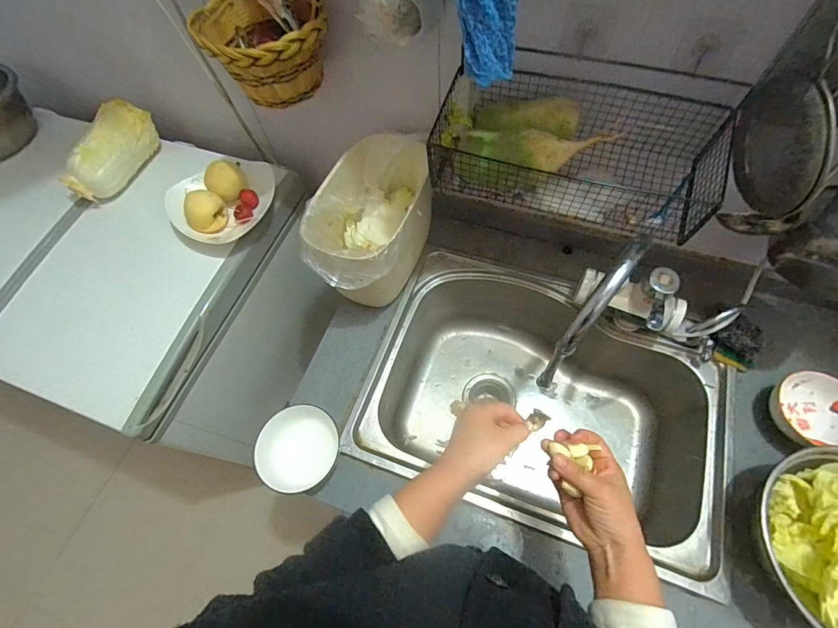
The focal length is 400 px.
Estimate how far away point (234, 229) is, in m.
0.699
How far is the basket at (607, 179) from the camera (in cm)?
55.5
